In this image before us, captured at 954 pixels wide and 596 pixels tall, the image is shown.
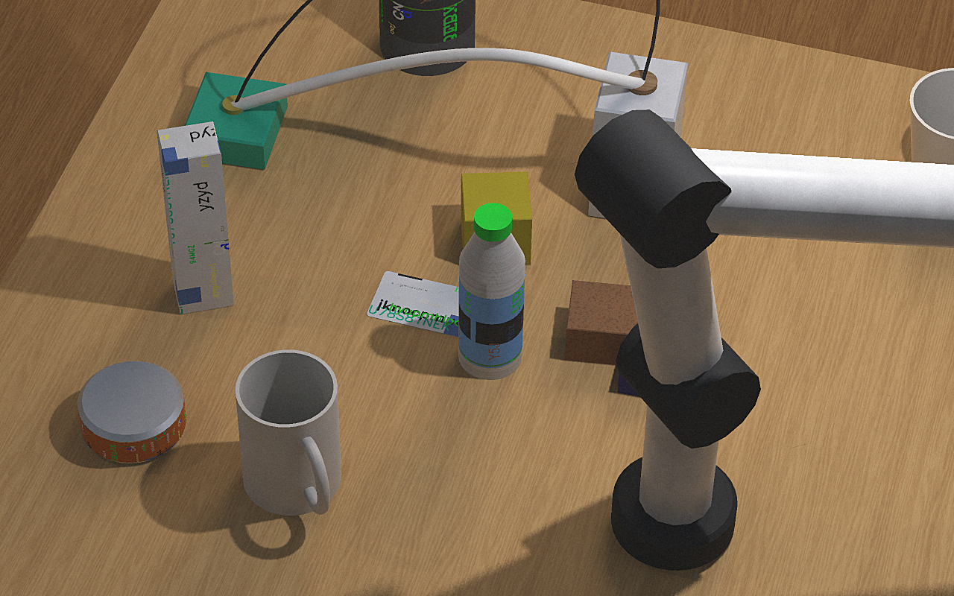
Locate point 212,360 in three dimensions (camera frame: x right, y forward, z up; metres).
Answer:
(-0.219, 2.241, -0.052)

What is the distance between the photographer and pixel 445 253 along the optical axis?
232.6cm

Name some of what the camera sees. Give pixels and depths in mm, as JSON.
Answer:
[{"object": "box", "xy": [196, 217], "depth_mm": 2195}, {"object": "bottle", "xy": [491, 296], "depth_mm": 2155}]

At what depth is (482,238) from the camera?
83.65 inches

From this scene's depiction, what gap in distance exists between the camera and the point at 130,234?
7.669 ft

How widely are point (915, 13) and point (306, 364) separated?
5.561 ft

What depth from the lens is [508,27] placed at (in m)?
2.521

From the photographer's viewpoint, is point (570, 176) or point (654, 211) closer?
point (654, 211)

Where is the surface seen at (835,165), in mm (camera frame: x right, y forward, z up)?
(242, 1822, 89)

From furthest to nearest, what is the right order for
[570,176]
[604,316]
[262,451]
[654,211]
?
[570,176] > [604,316] > [262,451] > [654,211]

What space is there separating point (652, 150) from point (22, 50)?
188.1cm

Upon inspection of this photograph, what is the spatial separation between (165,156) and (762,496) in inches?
21.49

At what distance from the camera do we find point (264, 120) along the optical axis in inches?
94.01

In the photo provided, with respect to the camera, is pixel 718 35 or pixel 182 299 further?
pixel 718 35

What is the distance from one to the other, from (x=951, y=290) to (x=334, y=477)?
1.848ft

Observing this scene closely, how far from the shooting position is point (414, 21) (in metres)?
2.428

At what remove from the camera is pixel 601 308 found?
87.82 inches

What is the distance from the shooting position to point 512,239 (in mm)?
2142
